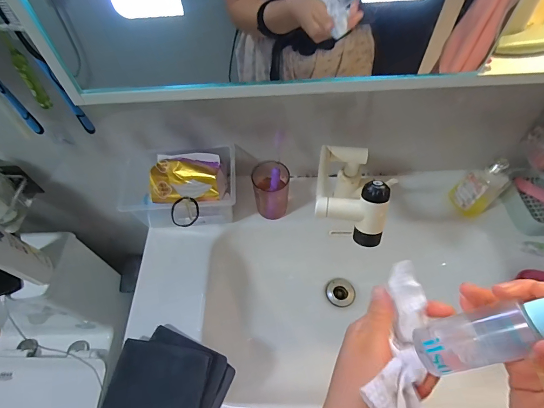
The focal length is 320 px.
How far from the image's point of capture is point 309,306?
2.344 ft

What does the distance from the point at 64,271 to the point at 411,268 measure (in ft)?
2.561

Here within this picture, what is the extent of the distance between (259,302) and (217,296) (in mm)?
113

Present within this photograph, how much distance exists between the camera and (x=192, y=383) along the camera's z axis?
19.45 inches

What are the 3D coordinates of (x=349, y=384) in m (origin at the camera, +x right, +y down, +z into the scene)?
(0.059, 0.138, 0.250)

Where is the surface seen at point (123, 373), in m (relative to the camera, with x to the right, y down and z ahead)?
(-0.235, 0.268, 0.497)

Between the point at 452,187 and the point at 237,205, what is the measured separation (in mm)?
436

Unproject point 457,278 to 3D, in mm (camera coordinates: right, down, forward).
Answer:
(353, 142, 641)

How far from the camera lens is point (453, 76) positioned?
373 millimetres

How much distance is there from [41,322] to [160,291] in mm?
580

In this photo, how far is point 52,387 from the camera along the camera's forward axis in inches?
38.21

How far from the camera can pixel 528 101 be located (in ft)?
1.960

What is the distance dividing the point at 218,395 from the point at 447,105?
0.668 metres

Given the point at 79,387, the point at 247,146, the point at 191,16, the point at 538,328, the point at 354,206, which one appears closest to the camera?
the point at 538,328

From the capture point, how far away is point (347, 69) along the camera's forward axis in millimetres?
901

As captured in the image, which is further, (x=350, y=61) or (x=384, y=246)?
(x=350, y=61)

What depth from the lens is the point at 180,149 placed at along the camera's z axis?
649 millimetres

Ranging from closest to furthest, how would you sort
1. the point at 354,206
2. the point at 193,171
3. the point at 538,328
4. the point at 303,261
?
the point at 538,328 < the point at 354,206 < the point at 193,171 < the point at 303,261

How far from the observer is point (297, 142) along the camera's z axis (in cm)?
67.3

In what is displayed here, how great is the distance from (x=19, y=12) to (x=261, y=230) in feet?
1.744

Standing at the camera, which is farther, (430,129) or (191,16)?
(191,16)

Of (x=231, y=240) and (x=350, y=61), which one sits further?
(x=350, y=61)

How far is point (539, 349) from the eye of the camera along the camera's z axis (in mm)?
194
